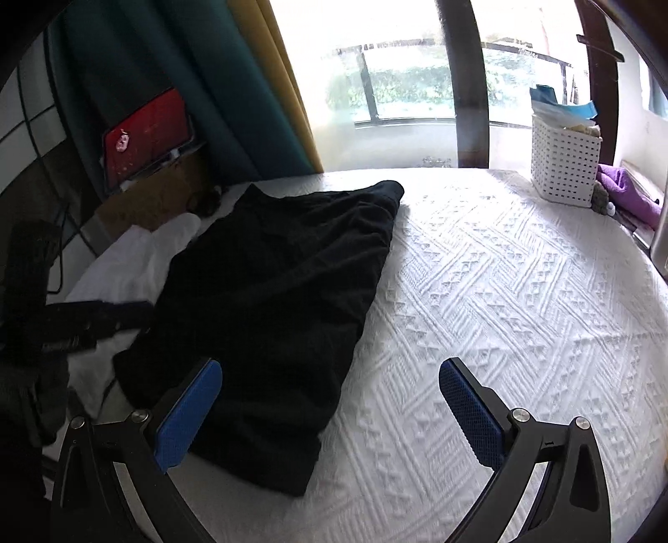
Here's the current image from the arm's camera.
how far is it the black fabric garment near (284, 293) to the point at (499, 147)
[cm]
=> around 49.5 cm
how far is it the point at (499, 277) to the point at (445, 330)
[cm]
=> around 8.2 cm
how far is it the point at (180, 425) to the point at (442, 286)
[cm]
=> around 21.7 cm
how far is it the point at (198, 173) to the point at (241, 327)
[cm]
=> around 41.5 cm
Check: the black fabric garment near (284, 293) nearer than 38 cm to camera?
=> yes
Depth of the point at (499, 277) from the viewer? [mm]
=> around 205 mm
